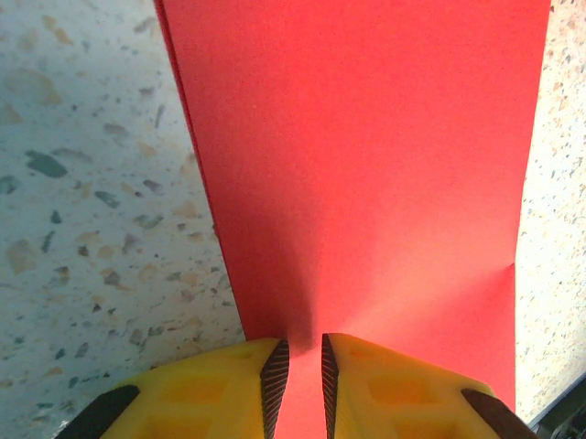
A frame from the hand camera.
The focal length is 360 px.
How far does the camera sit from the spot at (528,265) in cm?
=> 15.2 cm.
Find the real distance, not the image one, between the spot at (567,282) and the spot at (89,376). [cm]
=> roughly 21.8 cm
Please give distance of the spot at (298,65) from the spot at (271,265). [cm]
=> ~4.1 cm
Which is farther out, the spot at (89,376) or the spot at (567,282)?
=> The spot at (567,282) is further.
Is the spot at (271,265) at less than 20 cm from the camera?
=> yep
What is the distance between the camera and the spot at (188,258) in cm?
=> That's 6.8 cm.
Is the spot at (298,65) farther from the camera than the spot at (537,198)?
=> nope
